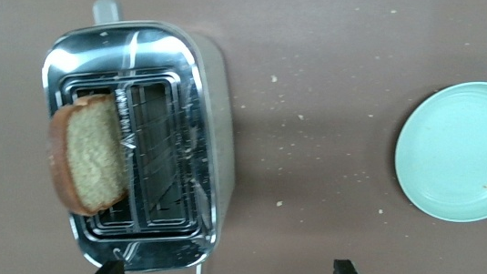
Q1. Give the depth of the toaster relative to the camera.
A1. 31.7 cm.

Q2. What is the maximum extent of the bread slice?
A2. 10.4 cm.

Q3. Which is the closer of the two, the bread slice or the crumb-dotted blue plate?
A3. The bread slice.

